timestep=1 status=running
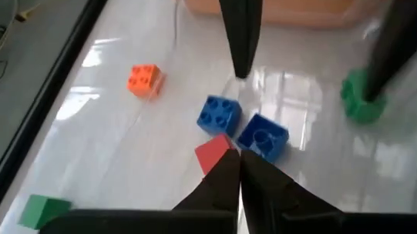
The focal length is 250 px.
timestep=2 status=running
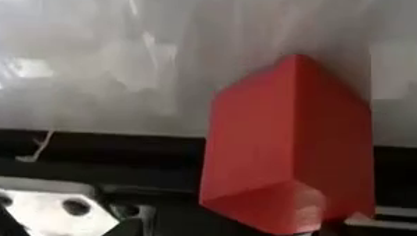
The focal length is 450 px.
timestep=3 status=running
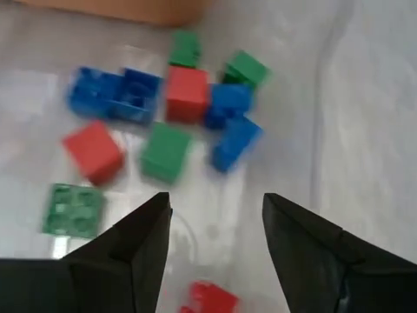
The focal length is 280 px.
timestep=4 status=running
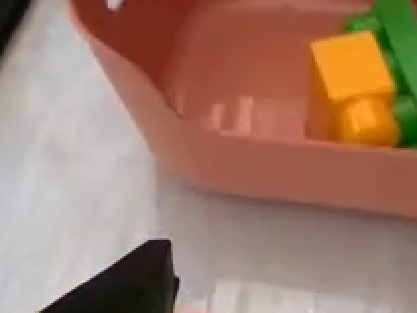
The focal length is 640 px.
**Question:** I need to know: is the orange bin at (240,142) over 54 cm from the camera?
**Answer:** No.

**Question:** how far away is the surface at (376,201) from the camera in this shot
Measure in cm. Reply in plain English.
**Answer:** I'd estimate 31.0 cm.

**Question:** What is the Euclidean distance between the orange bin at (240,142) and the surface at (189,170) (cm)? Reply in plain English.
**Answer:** Looks like 4.6 cm.

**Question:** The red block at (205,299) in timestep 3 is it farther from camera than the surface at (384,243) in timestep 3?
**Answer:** No.

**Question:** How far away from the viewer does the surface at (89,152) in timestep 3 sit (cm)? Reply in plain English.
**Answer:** About 18.0 cm.

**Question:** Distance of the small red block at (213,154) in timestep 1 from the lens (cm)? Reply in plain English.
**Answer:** Estimated at 20.9 cm.

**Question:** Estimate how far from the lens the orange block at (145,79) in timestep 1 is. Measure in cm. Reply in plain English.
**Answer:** That's 28.9 cm.

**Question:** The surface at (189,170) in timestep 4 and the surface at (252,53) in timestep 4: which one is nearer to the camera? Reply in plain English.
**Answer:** The surface at (189,170) in timestep 4 is closer to the camera.

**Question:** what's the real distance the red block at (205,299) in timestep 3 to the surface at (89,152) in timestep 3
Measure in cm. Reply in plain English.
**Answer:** roughly 12.0 cm

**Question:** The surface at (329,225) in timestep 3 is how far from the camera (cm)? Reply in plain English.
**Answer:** Somewhere near 8.0 cm.

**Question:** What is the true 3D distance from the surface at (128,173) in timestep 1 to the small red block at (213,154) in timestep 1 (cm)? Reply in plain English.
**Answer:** Straight line: 11.3 cm.

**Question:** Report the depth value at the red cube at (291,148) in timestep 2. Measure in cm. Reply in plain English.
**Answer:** Roughly 8.9 cm.

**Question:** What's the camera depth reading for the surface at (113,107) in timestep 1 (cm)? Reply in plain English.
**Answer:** About 31.9 cm from the camera.

